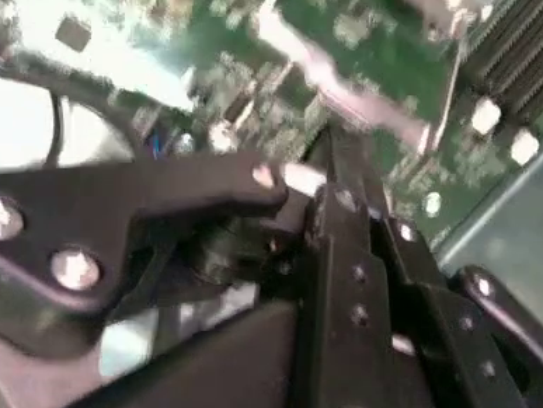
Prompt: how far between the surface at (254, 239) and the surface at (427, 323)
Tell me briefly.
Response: Around 4 centimetres, point to point.

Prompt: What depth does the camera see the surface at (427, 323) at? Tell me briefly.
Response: Around 10 centimetres.

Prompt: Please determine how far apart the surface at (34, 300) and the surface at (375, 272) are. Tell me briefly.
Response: Approximately 6 centimetres.

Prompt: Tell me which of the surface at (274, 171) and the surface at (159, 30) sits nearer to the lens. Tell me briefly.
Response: Closer: the surface at (274, 171)

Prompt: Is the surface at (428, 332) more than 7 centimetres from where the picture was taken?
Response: Yes

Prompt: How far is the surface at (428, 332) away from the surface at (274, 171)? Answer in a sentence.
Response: I'd say 5 centimetres.

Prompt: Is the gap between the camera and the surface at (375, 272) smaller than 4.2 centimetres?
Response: No

